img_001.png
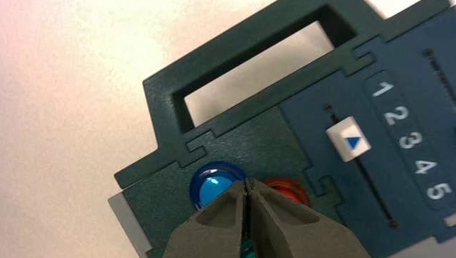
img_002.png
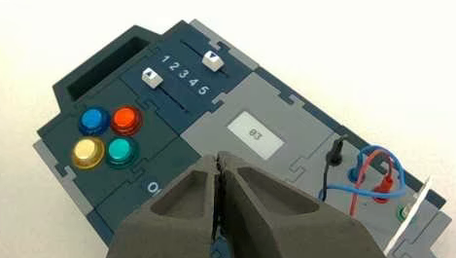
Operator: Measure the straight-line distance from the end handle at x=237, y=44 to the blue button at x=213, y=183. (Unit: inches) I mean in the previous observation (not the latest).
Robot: The 3D distance between the end handle at x=237, y=44 and the blue button at x=213, y=183 comes to 2.9 in.
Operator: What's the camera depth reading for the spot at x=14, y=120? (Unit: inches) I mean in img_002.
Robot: Relative to the camera, the spot at x=14, y=120 sits at a depth of 20.4 in.
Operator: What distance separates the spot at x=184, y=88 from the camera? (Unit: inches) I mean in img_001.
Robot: The depth of the spot at x=184, y=88 is 6.5 in.
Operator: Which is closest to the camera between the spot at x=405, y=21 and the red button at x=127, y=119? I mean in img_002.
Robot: Comparing the spot at x=405, y=21 with the red button at x=127, y=119, the nearer to the camera is the red button at x=127, y=119.
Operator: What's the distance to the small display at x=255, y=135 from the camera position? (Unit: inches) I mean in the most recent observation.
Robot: The small display at x=255, y=135 sits 14.9 in from the camera.
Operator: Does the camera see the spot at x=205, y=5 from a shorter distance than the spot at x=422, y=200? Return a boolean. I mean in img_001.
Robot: False
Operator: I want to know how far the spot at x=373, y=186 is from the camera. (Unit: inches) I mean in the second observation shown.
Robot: The z-distance from the camera to the spot at x=373, y=186 is 13.8 in.
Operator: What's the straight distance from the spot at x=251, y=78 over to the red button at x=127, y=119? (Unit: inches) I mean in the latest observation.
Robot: The spot at x=251, y=78 and the red button at x=127, y=119 sit about 5.0 in from each other.
